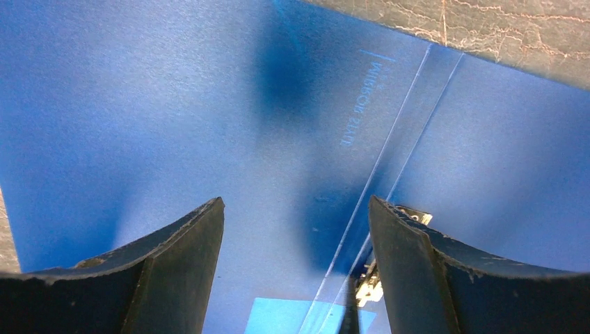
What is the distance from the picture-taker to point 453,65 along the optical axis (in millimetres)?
168

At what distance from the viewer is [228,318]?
0.282m

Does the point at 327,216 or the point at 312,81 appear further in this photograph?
the point at 327,216

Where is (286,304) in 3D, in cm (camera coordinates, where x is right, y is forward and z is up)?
(-1.2, 27.1, -12.3)

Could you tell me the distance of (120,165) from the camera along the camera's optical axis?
0.664 feet

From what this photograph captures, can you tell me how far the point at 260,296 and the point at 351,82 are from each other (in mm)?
199

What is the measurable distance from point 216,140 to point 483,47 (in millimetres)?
164

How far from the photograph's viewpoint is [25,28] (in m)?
0.161

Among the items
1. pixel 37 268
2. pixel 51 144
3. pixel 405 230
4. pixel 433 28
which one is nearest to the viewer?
pixel 405 230

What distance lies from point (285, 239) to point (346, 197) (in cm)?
5.9

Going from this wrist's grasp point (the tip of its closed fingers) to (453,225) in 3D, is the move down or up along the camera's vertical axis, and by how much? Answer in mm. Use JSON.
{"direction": "down", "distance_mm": 24}

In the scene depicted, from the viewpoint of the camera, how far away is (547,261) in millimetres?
243

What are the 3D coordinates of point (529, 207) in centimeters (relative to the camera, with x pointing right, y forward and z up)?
(16.7, 21.7, -2.8)

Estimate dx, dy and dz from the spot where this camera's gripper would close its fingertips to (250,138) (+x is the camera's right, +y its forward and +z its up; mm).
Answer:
(-30, 42, 38)

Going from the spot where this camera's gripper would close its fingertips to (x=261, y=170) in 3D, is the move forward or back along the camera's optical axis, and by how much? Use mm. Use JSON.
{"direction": "forward", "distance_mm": 54}

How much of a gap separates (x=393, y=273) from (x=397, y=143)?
0.332 feet

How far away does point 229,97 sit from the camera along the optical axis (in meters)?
0.179

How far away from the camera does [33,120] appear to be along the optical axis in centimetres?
18.7

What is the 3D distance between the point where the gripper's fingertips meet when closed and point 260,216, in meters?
0.079

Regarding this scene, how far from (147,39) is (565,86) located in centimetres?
23.9

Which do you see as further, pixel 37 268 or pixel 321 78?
pixel 37 268

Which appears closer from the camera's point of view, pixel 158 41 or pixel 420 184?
pixel 158 41

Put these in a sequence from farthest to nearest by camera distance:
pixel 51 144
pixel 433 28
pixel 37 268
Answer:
pixel 37 268, pixel 51 144, pixel 433 28

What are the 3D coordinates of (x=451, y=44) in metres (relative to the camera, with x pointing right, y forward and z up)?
(0.082, 0.163, 0.067)

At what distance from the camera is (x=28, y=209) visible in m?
0.221

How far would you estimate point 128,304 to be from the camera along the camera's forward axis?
6.6 centimetres

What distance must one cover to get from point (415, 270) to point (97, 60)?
0.192m
